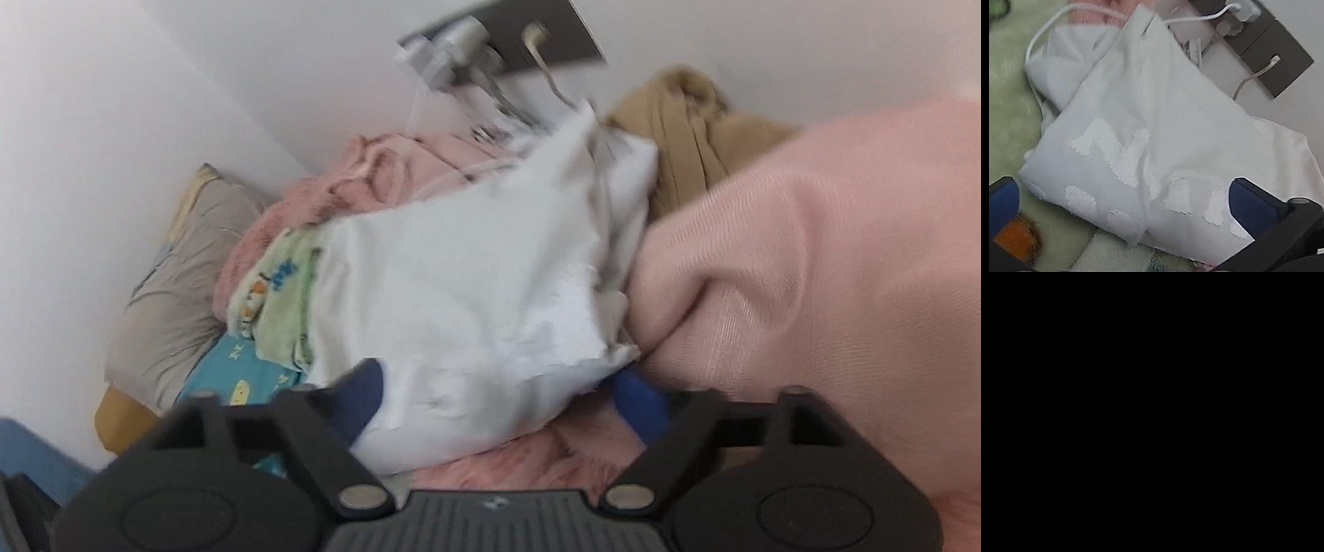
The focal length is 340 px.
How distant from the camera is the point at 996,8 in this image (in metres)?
0.319

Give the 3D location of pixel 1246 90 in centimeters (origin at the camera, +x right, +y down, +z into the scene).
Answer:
(13.9, -6.8, 51.0)

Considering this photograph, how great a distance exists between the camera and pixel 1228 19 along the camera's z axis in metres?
0.489

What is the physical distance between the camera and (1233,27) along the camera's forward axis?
0.491 m

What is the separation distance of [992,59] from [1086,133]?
0.172m

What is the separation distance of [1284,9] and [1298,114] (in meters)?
0.156

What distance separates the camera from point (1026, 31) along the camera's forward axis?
1.022 feet

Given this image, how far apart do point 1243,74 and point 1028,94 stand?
13.32 inches

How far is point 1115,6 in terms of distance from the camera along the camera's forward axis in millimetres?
382

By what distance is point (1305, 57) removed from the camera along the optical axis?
450 millimetres

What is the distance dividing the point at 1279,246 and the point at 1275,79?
0.443m

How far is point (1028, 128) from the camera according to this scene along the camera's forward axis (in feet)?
0.859

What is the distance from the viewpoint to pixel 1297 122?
0.483m

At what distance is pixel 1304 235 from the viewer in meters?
0.083

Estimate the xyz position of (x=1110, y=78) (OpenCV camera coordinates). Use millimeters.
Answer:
(-27, -34, 199)

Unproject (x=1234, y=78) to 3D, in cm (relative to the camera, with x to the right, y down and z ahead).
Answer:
(12.2, -8.8, 51.4)
